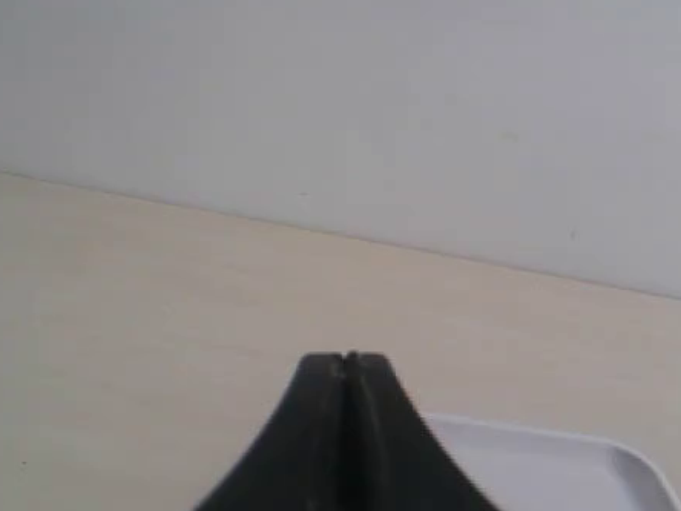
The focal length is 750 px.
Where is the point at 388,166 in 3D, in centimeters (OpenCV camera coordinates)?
(4.2, -7.8, 65.6)

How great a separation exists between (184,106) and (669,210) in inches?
16.95

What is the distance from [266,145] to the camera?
0.652 m

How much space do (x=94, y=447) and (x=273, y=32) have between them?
349 millimetres

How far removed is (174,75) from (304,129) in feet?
0.385

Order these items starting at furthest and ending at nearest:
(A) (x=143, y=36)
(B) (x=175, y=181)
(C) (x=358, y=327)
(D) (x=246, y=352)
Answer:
(B) (x=175, y=181) > (A) (x=143, y=36) > (C) (x=358, y=327) > (D) (x=246, y=352)

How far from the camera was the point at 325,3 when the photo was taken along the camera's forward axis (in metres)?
0.588

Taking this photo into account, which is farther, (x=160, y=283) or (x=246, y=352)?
(x=160, y=283)

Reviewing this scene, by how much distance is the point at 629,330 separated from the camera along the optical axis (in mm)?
641

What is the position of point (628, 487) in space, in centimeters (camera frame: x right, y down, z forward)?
(17.1, 13.7, 46.1)

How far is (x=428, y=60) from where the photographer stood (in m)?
0.606

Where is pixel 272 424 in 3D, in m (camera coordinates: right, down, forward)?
(-0.008, 0.020, 0.094)

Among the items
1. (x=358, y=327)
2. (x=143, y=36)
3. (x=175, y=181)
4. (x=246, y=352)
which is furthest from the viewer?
(x=175, y=181)

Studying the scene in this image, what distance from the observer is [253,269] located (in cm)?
61.3

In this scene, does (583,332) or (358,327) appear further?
(583,332)

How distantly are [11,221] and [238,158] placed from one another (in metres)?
0.190

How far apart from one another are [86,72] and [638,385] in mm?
503

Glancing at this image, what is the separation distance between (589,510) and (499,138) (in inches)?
12.33

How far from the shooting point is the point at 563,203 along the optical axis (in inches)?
26.15

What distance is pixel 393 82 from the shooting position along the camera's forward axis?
61.7 cm

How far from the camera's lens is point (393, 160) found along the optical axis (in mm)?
653

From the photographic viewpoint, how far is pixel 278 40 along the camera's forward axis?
60.5 cm

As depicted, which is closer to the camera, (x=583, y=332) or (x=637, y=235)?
(x=583, y=332)
